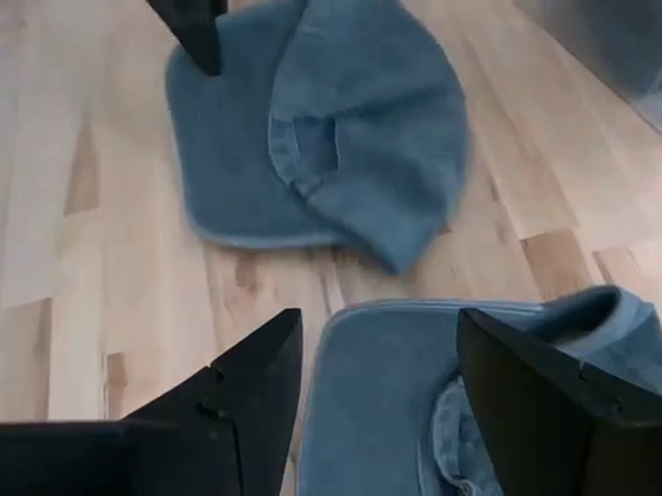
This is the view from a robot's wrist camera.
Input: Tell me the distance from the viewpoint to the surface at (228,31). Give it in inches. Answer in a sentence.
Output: The distance from the camera to the surface at (228,31) is 14.1in.
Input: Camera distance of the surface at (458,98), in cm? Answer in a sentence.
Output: The z-distance from the camera to the surface at (458,98) is 33.8cm.
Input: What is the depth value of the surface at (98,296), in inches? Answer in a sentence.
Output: The camera sees the surface at (98,296) at a depth of 13.8in.
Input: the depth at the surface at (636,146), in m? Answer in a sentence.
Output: The surface at (636,146) lies at roughly 0.328m from the camera.
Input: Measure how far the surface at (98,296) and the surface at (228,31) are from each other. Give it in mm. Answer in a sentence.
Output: The distance of the surface at (98,296) from the surface at (228,31) is about 234mm.
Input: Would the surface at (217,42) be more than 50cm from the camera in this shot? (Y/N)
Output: N
